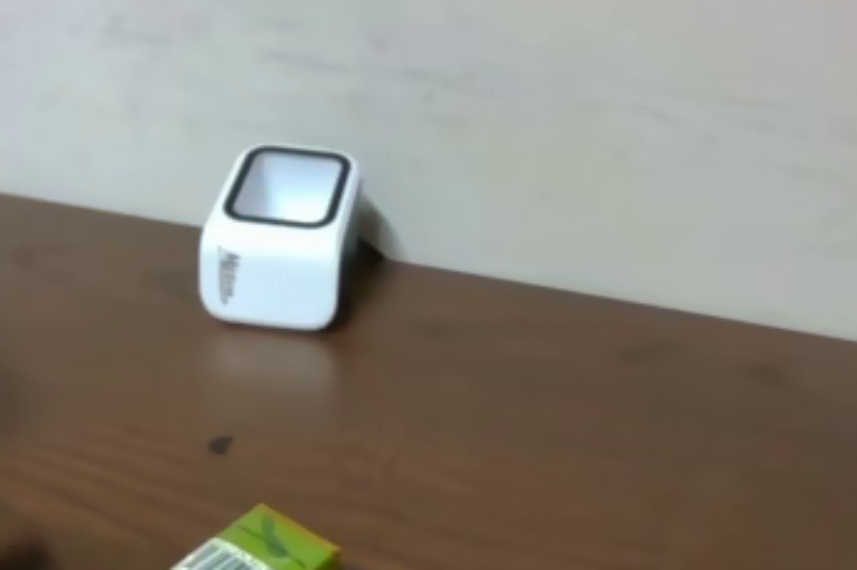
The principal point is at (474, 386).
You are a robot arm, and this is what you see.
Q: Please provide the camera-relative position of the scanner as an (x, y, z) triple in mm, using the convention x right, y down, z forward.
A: (-115, -88, 476)
